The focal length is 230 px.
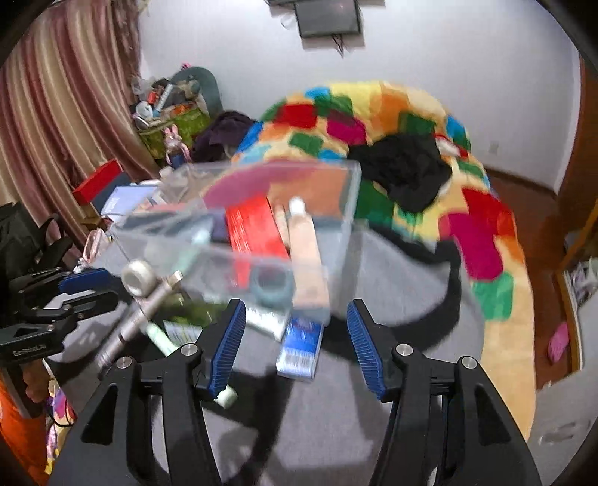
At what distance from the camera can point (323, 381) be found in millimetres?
152

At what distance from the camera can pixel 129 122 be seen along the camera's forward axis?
4.472 ft

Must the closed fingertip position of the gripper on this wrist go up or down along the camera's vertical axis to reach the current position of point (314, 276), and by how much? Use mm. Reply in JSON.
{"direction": "up", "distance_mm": 19}

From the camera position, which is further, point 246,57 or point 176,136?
point 246,57

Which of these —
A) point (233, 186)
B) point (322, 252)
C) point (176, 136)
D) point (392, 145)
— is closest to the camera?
point (322, 252)

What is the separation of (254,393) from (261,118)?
86.9cm

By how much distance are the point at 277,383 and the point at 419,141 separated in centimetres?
73.6

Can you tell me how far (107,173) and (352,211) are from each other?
1.235m

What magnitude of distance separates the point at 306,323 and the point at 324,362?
3.6cm

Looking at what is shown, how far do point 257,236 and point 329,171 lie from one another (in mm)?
110

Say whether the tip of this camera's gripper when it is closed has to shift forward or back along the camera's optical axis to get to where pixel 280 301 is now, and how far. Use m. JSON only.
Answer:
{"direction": "forward", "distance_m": 0.050}

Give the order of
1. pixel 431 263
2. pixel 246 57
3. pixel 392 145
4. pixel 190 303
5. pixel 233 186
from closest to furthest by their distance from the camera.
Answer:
pixel 190 303 → pixel 431 263 → pixel 233 186 → pixel 392 145 → pixel 246 57

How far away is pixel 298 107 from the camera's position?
2.337ft

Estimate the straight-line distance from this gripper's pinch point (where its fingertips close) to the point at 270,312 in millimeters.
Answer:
67

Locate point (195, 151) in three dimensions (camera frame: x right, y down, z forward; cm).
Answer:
(-44.7, -43.7, 91.8)

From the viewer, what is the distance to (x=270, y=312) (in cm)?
19.0

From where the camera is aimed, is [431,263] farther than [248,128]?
No

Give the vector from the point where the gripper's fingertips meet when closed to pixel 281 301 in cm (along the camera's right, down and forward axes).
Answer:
(-1.1, 0.6, 4.9)

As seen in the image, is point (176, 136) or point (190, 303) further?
point (176, 136)

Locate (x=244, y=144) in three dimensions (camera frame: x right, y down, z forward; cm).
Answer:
(-18.0, -37.6, 77.1)

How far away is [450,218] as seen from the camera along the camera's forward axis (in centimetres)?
40.5

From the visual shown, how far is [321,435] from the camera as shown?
11.9cm

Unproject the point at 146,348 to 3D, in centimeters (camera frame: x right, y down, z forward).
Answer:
(-14.4, 9.8, 17.6)

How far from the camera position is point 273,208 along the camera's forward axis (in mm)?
301

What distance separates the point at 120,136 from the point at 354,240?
6.496 ft

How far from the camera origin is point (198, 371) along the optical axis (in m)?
0.065

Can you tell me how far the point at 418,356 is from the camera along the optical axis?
67 mm
